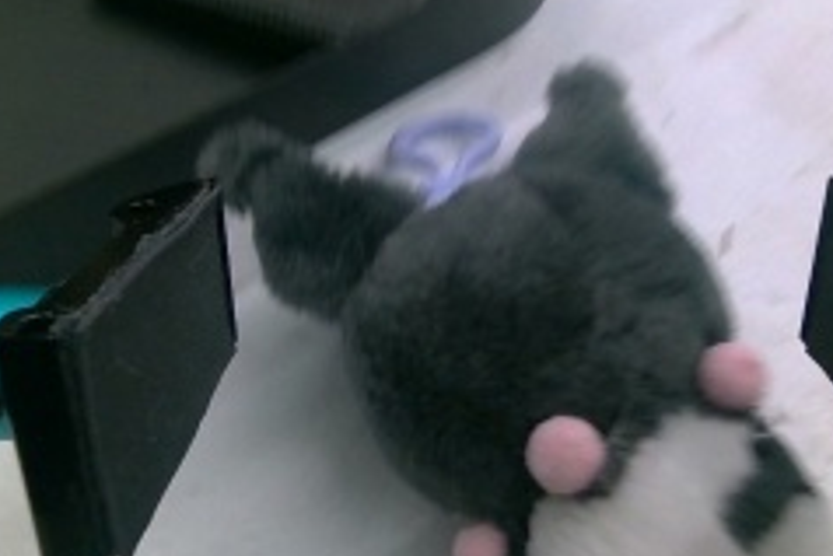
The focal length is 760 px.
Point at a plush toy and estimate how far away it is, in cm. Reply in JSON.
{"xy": [558, 379], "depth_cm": 10.7}
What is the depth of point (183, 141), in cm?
15.9
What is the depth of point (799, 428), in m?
0.157
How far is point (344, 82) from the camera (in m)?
0.182
